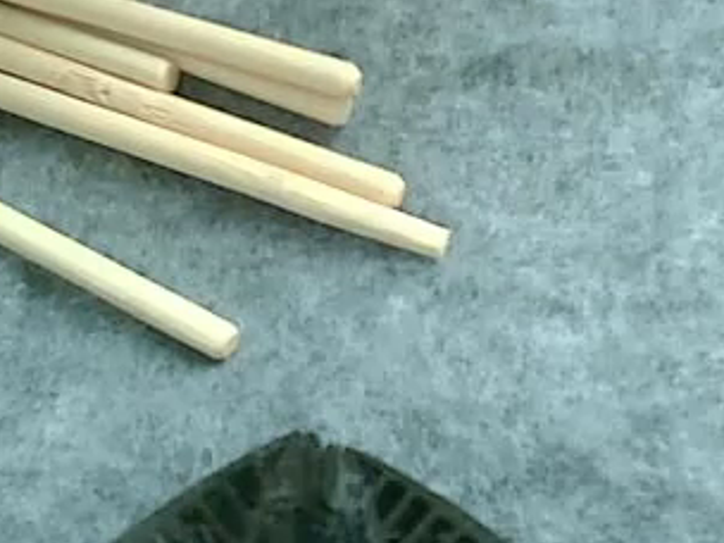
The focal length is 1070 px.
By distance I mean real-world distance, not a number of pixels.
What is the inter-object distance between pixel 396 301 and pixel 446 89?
35 mm

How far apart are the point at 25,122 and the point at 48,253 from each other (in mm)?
26

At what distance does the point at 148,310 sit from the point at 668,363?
2.98 inches

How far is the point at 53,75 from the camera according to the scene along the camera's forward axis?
6.86 inches

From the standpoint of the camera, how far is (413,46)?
6.73 inches

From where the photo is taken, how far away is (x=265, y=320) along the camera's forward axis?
160 millimetres

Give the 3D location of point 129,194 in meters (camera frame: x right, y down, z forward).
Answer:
(-0.037, -0.012, 0.170)

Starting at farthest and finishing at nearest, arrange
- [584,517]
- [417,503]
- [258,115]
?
[258,115] → [584,517] → [417,503]

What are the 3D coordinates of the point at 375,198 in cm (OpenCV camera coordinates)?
(0.2, -1.1, 16.1)

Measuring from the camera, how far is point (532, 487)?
5.78 inches

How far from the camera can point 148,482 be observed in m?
0.155

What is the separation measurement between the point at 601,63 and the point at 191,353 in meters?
0.077

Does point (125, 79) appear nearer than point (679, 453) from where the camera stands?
No

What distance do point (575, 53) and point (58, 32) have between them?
0.275 ft

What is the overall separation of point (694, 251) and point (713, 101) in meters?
0.024

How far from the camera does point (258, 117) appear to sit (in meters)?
0.171

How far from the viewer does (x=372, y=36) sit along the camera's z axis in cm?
17.2

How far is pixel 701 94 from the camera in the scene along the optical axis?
0.161 m

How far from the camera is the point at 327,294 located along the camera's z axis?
16.0 cm

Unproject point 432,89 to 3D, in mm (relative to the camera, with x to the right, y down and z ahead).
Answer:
(11, -29, 168)

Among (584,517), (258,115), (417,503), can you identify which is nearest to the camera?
(417,503)

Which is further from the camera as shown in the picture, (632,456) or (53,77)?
(53,77)
